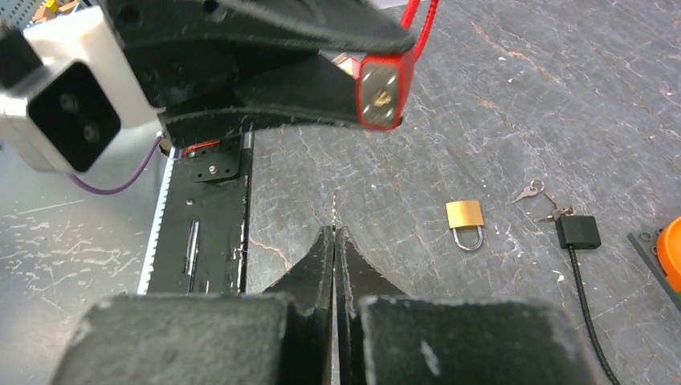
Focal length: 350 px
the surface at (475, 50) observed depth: 53.2 cm
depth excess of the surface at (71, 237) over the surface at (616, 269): 12.5 cm
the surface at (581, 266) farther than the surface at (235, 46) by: 16.8 cm
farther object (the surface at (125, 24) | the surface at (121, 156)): the surface at (121, 156)
